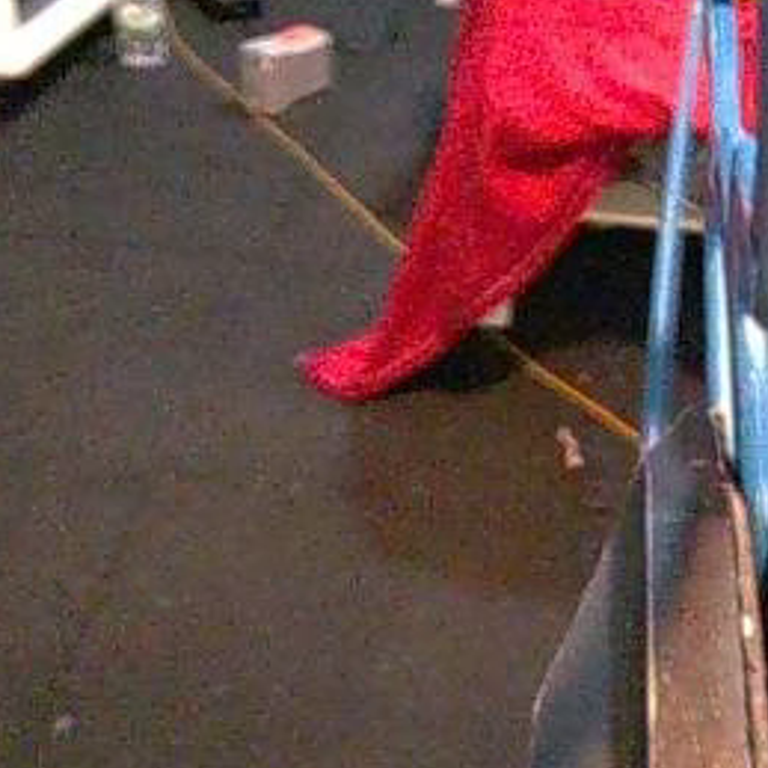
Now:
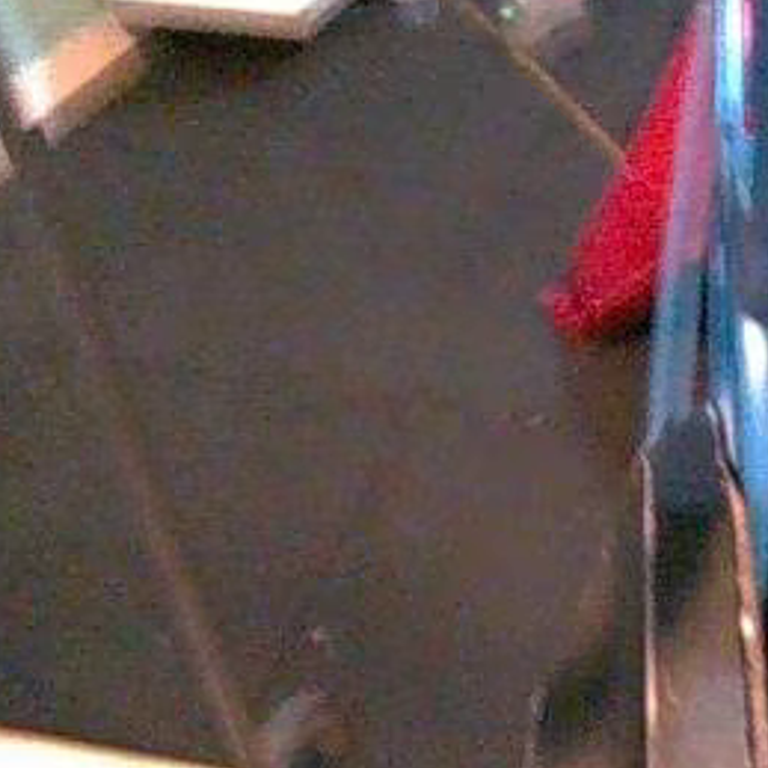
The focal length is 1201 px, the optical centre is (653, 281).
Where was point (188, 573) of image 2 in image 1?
out of view
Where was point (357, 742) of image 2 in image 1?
out of view
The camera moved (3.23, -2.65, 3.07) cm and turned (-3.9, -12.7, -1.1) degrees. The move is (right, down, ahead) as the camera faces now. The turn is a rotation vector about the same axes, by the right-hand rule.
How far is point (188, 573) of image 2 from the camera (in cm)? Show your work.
Match in image 1: out of view, so can't triangulate
Depth by eye ~ 70.5 cm
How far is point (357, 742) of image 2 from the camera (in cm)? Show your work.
Match in image 1: out of view, so can't triangulate
Depth by eye ~ 98.1 cm
